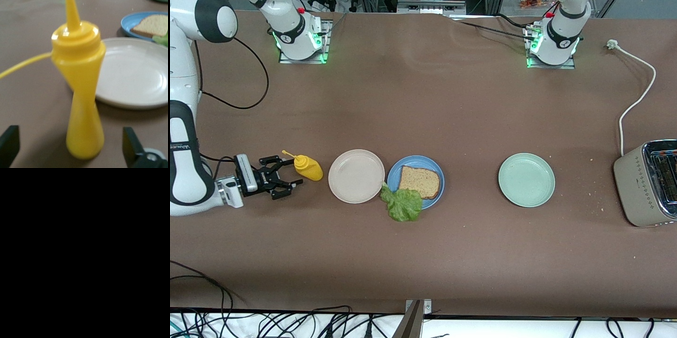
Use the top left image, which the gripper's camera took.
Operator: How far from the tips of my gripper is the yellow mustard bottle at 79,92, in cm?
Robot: 3.7 centimeters.
